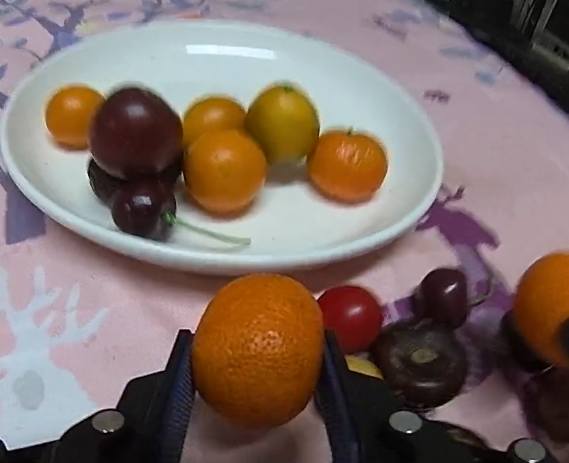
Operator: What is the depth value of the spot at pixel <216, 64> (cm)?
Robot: Roughly 30.5 cm.
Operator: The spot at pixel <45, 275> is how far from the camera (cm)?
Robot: Around 16.2 cm.
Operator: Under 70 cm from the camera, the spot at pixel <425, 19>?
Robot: Yes
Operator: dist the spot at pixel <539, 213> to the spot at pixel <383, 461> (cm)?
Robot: Around 27.3 cm.
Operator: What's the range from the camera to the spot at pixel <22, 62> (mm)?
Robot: 281 mm, roughly.
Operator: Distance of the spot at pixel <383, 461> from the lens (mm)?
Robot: That's 70 mm.
